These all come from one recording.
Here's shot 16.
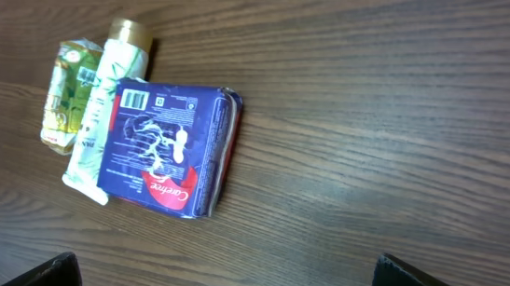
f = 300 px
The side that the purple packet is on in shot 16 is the left.
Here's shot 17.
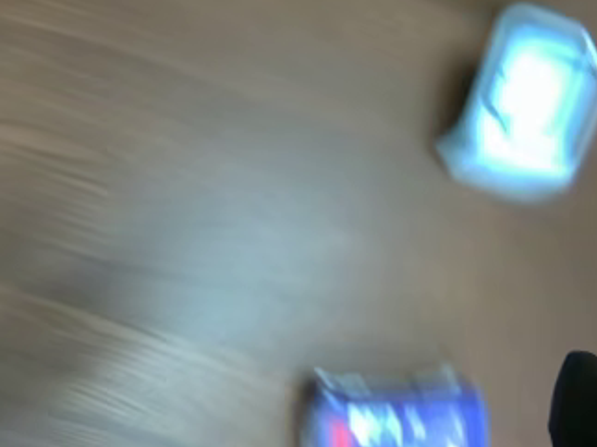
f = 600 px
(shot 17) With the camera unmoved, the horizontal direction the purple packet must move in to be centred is left.
